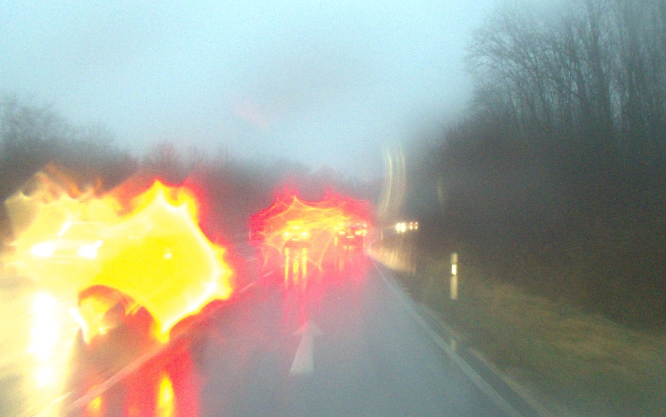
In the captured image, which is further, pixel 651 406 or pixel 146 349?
pixel 146 349

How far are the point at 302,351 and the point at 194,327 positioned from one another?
2298 mm

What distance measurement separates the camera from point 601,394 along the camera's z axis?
6.99 meters

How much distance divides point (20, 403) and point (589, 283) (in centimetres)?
1656

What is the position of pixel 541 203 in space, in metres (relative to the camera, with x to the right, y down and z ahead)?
(7.64, -0.16, 28.37)

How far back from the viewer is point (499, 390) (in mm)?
7651

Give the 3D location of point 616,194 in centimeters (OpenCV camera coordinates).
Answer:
(724, -35, 1980)

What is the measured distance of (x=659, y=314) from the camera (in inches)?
595

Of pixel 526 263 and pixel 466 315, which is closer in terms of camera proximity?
pixel 466 315

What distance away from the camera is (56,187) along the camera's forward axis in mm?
46499

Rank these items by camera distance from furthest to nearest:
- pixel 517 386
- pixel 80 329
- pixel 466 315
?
1. pixel 466 315
2. pixel 80 329
3. pixel 517 386

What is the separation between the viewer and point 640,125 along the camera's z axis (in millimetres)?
41274

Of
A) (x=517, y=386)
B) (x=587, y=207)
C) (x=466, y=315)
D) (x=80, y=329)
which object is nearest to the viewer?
(x=517, y=386)

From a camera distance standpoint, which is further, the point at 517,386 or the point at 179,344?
the point at 179,344

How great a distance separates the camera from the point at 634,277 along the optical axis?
61.5 ft

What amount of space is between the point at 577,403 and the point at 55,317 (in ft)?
24.3

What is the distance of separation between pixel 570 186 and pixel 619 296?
7948 millimetres

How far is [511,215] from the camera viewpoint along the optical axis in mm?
33337

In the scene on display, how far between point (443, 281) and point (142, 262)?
7.04 m

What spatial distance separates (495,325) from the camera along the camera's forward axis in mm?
12182

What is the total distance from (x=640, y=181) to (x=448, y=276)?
6.85m

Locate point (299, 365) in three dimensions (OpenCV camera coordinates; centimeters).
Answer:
(-38, 168, 878)

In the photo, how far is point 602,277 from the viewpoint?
19577mm
